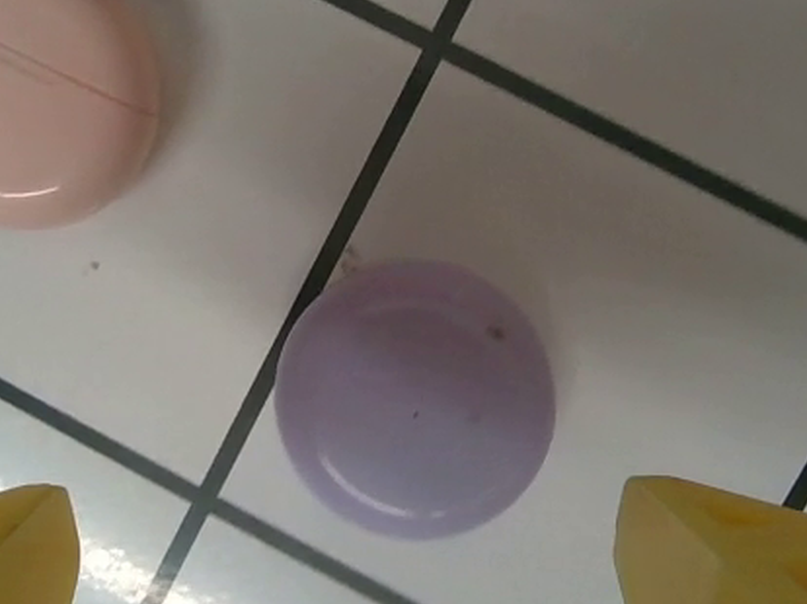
Vertical direction in the photo, the rounded lavender plastic charging case located at (412,377) to the pink case located at (22,78): up.
Relative to the pink case located at (22,78), the rounded lavender plastic charging case located at (412,377) is on the right in the image.
